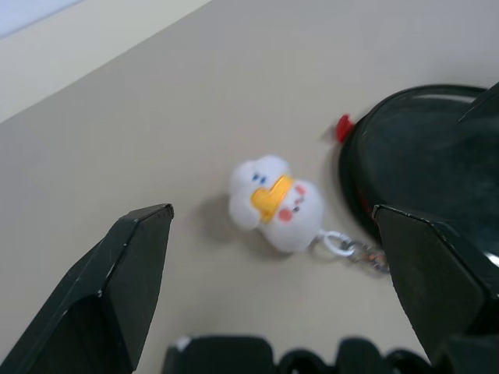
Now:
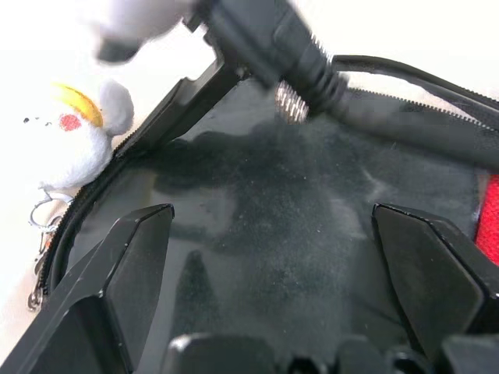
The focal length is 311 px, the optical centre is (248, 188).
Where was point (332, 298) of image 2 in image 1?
out of view
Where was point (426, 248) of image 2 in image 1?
on the gripper
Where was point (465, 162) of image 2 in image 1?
out of view
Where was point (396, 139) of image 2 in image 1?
out of view
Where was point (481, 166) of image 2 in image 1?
out of view
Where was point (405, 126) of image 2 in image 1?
out of view
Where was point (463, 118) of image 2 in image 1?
out of view
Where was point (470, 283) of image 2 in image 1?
on the gripper
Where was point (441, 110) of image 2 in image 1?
out of view
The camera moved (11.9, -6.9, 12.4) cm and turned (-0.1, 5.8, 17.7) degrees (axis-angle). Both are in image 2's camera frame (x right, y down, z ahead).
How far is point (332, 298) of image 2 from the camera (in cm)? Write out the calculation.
Same point in image 1: out of view, so can't triangulate
Depth ≈ 9.2 cm
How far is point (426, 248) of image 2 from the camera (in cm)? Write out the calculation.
Same point in image 1: it moves with the camera, so can't triangulate
Depth ≈ 7.4 cm
